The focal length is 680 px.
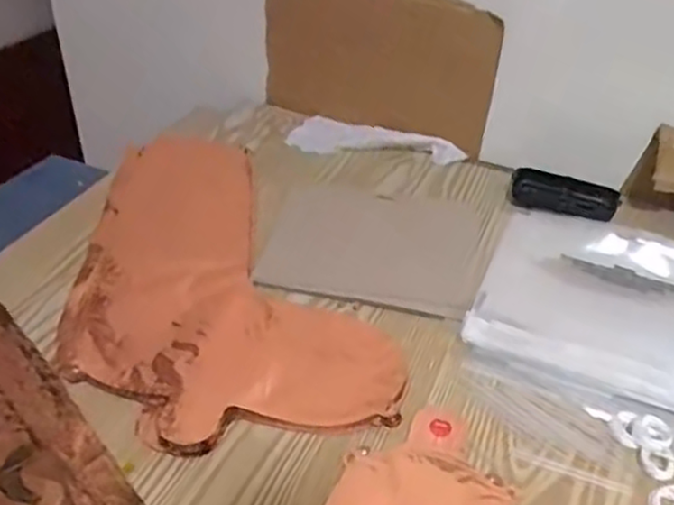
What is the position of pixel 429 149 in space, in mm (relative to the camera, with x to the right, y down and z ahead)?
(110, -123, 809)

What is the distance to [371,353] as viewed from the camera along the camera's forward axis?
540mm

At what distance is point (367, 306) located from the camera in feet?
1.927

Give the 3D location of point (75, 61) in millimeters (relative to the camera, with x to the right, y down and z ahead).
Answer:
(-422, -309, 1121)

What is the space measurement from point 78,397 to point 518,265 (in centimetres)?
38.7

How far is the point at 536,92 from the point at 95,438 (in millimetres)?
572

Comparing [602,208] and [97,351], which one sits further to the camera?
[602,208]

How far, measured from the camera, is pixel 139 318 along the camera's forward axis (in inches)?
21.94

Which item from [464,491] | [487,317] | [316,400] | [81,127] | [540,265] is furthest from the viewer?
[81,127]

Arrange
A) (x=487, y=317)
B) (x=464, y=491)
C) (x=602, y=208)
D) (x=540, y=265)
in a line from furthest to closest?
1. (x=602, y=208)
2. (x=540, y=265)
3. (x=487, y=317)
4. (x=464, y=491)

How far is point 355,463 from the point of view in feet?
1.494

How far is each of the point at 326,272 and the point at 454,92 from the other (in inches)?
11.74

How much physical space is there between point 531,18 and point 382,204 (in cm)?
25.2

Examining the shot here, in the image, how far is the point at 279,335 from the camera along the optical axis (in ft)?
1.803

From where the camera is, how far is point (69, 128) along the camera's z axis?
1169mm

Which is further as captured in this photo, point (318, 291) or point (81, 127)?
point (81, 127)

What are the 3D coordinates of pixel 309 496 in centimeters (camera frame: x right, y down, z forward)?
(-1.8, 15.6, 43.6)

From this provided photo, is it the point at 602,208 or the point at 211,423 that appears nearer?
the point at 211,423

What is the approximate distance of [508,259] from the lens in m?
0.633

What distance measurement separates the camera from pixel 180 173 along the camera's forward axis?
2.423ft

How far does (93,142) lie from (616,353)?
957mm

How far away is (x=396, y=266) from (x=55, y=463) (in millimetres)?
335

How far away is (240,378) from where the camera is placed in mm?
511
